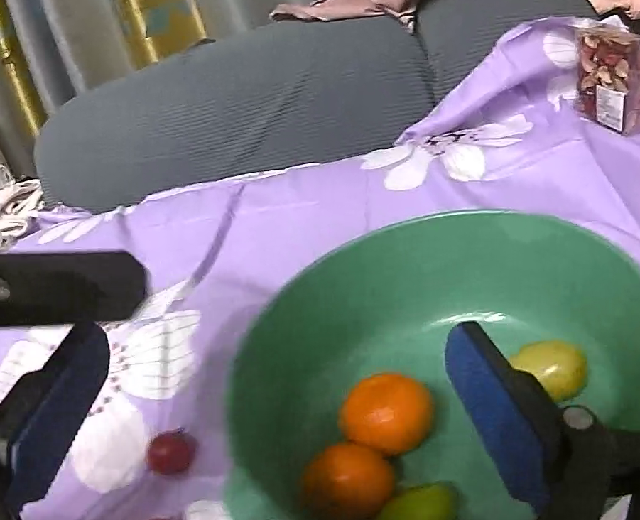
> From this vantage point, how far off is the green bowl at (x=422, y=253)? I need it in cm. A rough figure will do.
26 centimetres
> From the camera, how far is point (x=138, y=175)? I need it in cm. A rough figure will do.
69 centimetres
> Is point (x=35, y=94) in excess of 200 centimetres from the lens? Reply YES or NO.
NO
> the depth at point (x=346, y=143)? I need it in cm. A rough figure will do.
61 centimetres
